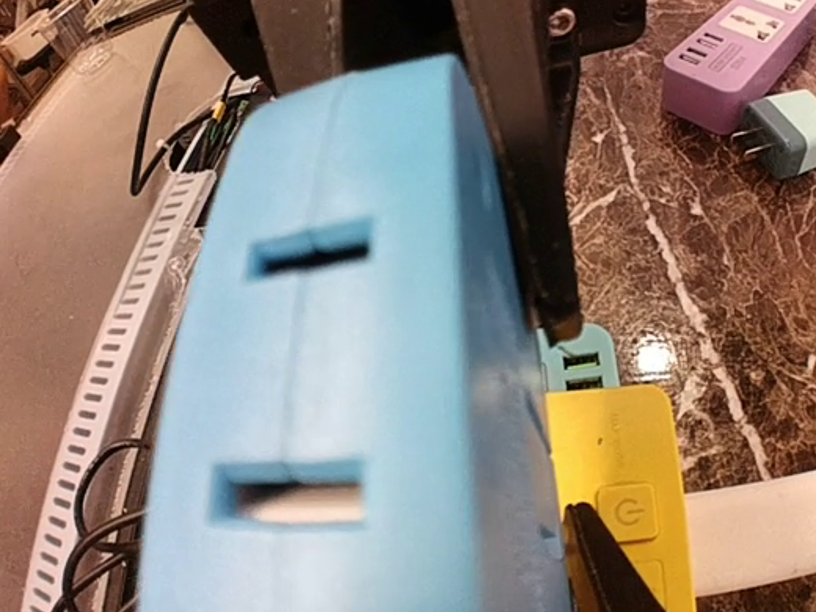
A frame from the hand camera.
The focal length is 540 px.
- For someone standing in front of the camera and facing it, is the yellow block located at <615, 455> to their right or left?
- Left.
- Were the photo reflected across its vertical midline, where would the purple power strip end up, left or right?
- Left.
